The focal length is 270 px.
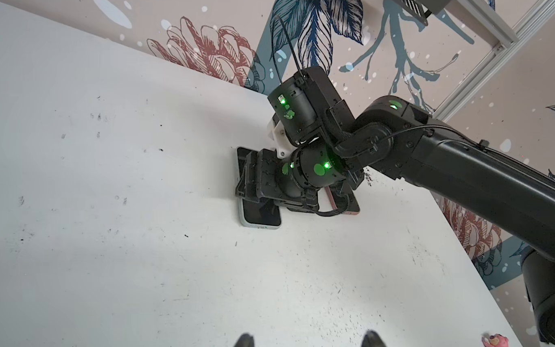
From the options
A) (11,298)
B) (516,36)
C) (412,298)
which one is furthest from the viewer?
(516,36)

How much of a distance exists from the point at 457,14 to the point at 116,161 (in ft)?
2.702

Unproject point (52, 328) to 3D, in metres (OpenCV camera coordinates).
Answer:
(-0.212, 0.139, 0.280)

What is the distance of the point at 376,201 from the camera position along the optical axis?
2.184ft

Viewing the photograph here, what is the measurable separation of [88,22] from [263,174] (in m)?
0.475

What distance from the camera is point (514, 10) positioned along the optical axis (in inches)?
27.22

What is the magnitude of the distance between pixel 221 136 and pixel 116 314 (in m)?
0.336

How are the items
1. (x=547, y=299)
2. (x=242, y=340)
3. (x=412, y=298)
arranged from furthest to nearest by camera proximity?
(x=412, y=298)
(x=547, y=299)
(x=242, y=340)

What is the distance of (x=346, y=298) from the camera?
443 mm

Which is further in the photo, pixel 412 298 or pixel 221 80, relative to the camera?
pixel 221 80

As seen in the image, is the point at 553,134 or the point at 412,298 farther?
the point at 553,134

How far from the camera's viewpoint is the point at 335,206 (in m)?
0.570

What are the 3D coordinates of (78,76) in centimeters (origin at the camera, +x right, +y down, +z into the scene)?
(-32.3, -14.8, 49.9)

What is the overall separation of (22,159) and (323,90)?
374 mm

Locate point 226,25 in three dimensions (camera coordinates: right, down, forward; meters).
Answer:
(-0.107, -0.298, 0.627)

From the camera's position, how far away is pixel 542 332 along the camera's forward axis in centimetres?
23.7

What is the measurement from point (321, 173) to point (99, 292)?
0.888 feet

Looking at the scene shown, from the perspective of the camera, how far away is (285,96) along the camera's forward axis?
305 millimetres

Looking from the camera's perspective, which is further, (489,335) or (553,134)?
(553,134)

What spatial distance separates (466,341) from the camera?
49.8cm

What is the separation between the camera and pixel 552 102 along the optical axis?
0.627 metres

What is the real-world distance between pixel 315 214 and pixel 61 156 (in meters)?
0.397

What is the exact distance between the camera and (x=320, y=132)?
0.304 metres
